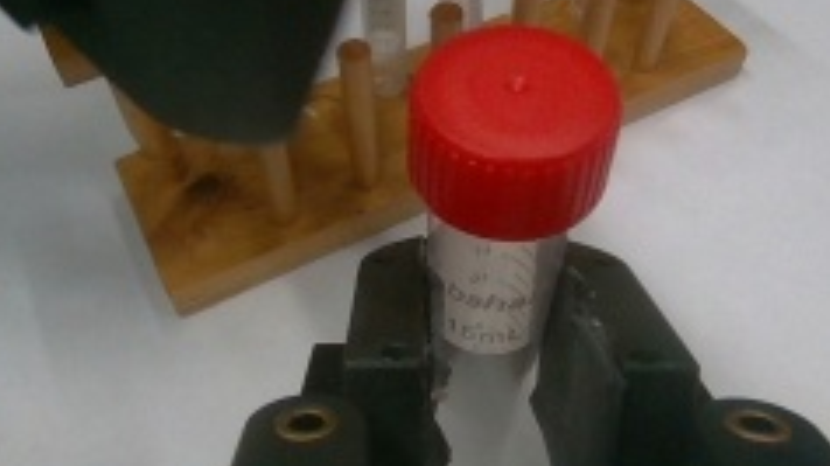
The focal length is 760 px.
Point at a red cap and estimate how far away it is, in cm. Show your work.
Location: (513, 99)
Edges: (494, 235), (528, 31)
Size in pixels = √((528 − 494)² + (235 − 31)²) = 207 px
Physical size ≈ 1.8 cm
Depth = focal length × physical size / size in pixels = 760 × 1.8 / 207 = 6.6 cm
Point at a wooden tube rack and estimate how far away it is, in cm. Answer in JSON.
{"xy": [246, 208], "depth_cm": 25.9}
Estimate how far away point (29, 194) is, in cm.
28.5
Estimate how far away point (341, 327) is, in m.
0.25
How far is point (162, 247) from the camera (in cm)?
24.9
